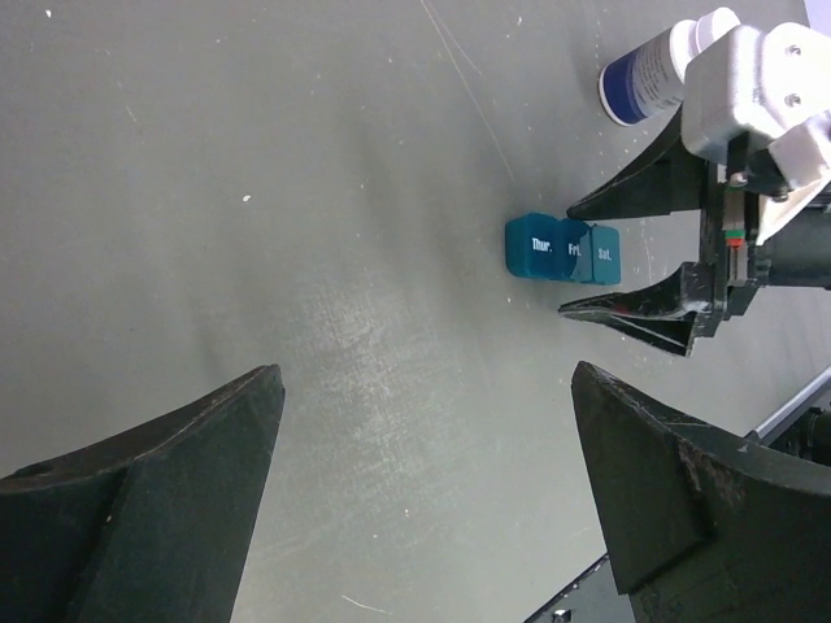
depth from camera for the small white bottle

35.9 centimeters

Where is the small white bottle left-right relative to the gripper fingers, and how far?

right: 15.3 centimeters

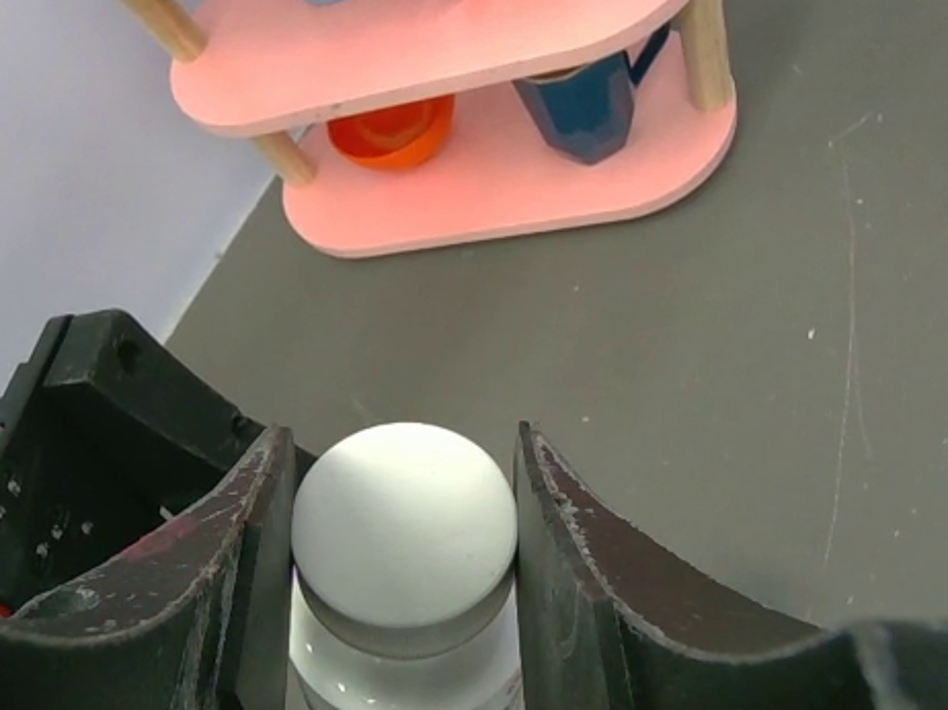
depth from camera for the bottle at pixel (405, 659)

13.3 centimeters

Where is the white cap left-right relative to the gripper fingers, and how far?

left: 0.1 centimeters

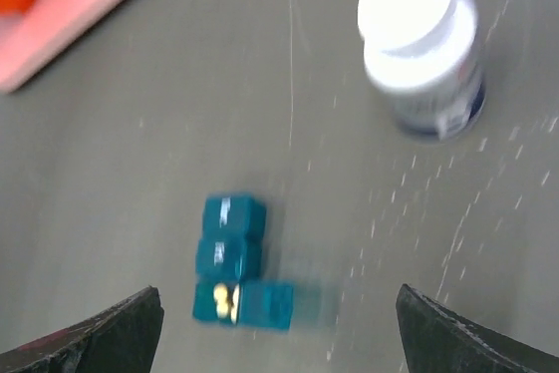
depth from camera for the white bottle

15.6 centimeters

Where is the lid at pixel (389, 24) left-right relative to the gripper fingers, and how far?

right: 4.4 centimeters

